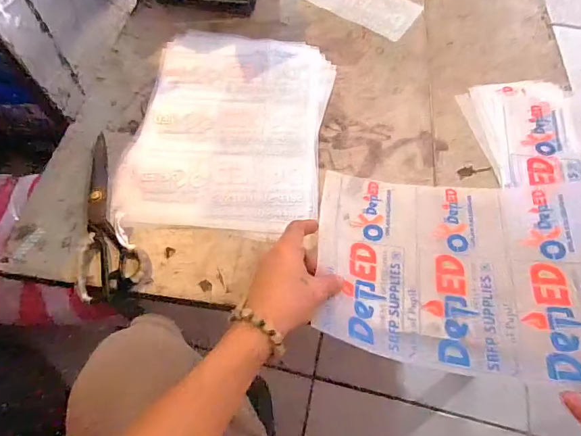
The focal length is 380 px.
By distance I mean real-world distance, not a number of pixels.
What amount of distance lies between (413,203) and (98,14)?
2.136ft

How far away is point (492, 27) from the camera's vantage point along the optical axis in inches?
26.11

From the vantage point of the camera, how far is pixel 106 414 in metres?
0.38

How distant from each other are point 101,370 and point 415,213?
15.83 inches

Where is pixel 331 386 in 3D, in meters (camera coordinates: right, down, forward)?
(0.078, 0.322, 0.778)

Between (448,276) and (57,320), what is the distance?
0.65 meters

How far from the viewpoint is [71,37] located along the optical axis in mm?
629

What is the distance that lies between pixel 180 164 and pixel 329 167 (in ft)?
0.69

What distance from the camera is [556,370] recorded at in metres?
0.41

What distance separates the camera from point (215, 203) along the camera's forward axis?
50.8 centimetres

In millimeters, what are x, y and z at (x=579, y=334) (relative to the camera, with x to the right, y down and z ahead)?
(295, 117, 412)

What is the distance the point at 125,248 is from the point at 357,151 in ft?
1.13

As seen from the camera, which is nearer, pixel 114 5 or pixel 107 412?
pixel 107 412

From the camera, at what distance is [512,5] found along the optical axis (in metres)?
0.68

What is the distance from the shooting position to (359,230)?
50.2 centimetres

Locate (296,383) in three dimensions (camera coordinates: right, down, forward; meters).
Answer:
(0.011, 0.318, 0.781)

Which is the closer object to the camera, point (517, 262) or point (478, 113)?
point (517, 262)

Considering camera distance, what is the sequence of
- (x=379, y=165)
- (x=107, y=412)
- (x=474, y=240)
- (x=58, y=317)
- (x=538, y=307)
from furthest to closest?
(x=58, y=317) → (x=379, y=165) → (x=474, y=240) → (x=538, y=307) → (x=107, y=412)

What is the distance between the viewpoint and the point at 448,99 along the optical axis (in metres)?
0.61

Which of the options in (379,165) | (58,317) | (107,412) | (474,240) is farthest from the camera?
(58,317)

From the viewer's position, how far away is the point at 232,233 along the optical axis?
50.0cm

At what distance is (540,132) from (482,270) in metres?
0.25

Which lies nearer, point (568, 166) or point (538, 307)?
point (538, 307)
